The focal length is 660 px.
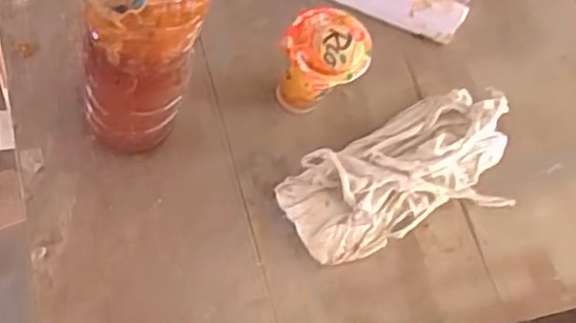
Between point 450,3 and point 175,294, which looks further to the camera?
point 450,3

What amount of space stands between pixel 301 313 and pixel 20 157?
11.40 inches

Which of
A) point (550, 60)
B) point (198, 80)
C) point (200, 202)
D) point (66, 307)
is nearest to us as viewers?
point (66, 307)

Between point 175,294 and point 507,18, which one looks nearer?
point 175,294

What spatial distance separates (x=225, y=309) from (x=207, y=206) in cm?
9.4

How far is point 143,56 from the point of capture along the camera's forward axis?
0.441m

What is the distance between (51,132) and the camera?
585 millimetres

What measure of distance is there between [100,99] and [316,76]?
0.185 m

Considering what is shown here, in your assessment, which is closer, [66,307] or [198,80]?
[66,307]

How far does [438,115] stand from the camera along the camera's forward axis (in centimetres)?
64.6

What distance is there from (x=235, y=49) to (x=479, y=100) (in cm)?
23.2

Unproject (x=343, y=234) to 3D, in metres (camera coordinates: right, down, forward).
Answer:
(0.044, 0.063, 0.586)

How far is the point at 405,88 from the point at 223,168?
20.7 centimetres

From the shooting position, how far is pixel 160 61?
44.8 cm

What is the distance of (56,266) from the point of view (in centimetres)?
54.6

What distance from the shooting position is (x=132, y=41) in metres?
0.425

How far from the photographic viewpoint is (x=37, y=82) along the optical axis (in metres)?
0.597

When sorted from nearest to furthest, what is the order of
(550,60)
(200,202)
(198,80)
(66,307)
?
(66,307), (200,202), (198,80), (550,60)

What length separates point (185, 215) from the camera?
0.593 m

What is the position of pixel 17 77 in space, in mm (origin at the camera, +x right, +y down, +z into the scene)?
(-258, -82, 600)

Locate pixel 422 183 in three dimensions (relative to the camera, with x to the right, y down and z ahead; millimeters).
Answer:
(107, 19, 585)

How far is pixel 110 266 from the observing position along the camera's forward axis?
0.560 metres

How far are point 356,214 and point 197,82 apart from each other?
210 mm
